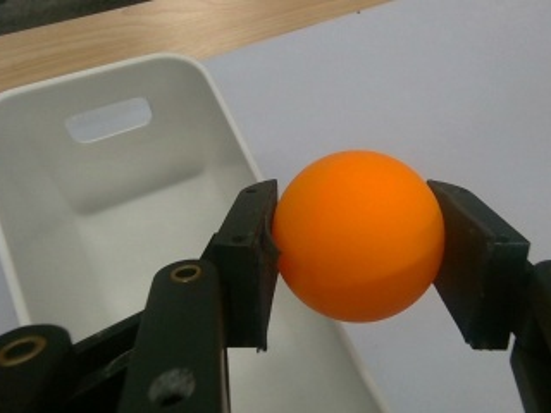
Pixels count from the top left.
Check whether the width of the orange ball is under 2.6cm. no
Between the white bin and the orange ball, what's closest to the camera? the orange ball
